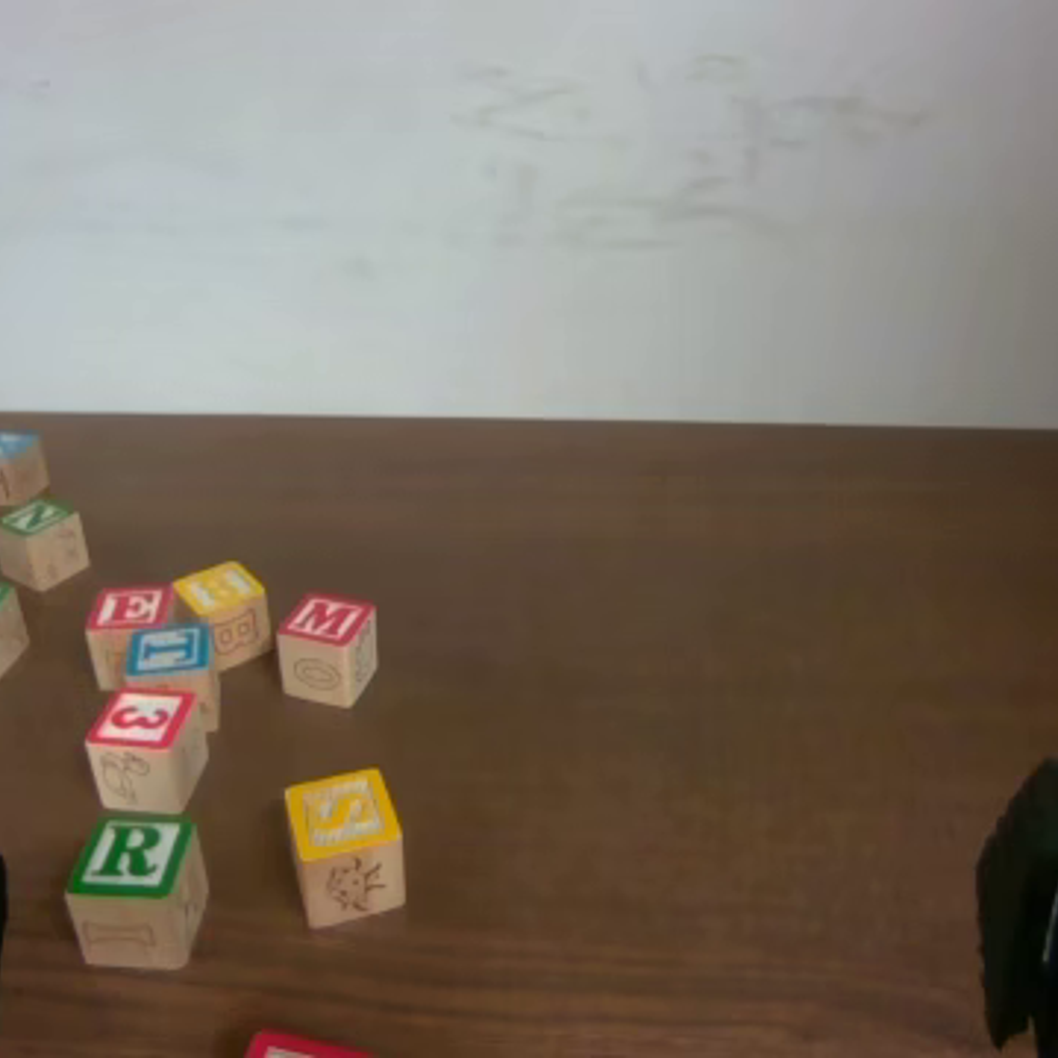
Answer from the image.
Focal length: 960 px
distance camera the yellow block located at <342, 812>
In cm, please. 29
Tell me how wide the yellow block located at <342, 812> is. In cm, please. 3
